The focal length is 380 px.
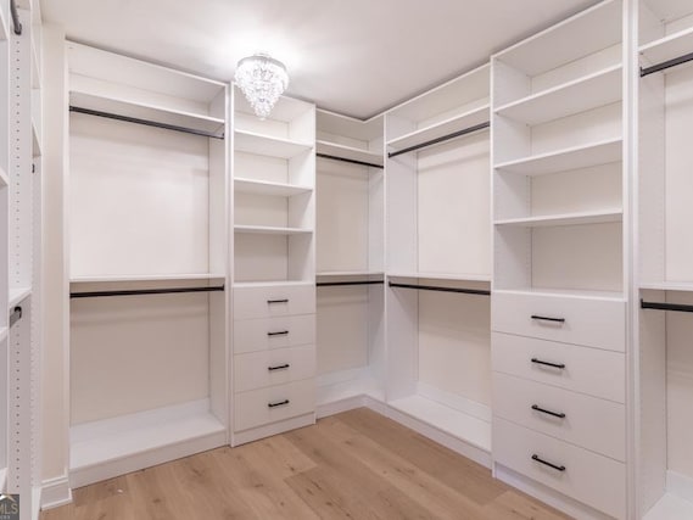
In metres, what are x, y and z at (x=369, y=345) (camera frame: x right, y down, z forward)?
(0.21, 0.79, 3.55)

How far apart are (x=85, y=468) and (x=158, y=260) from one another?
126 centimetres

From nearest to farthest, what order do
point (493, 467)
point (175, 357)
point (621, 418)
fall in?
point (621, 418) → point (493, 467) → point (175, 357)

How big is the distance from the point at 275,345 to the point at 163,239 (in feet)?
3.47

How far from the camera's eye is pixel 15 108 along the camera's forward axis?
1.23 m

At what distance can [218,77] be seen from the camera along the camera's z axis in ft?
8.31

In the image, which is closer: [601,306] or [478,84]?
[601,306]

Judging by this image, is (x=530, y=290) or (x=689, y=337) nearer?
(x=689, y=337)

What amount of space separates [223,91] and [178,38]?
19.9 inches

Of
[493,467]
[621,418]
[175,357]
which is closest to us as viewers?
[621,418]

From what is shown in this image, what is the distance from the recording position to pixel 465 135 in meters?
2.82

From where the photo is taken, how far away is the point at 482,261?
271 cm

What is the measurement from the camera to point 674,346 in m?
1.91

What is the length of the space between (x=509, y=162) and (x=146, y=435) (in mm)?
2734

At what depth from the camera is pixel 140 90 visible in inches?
98.2

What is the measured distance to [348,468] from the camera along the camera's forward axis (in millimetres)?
2248

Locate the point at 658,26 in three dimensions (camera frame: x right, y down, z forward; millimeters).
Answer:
(1472, -1106, 1874)

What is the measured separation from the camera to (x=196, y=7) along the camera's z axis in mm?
1809

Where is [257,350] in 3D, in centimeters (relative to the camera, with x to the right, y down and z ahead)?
(-60, 60, 255)

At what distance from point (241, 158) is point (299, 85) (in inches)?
27.1

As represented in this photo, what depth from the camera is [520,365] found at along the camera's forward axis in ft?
6.85

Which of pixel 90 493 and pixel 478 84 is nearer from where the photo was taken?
pixel 90 493

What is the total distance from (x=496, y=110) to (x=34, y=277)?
248cm
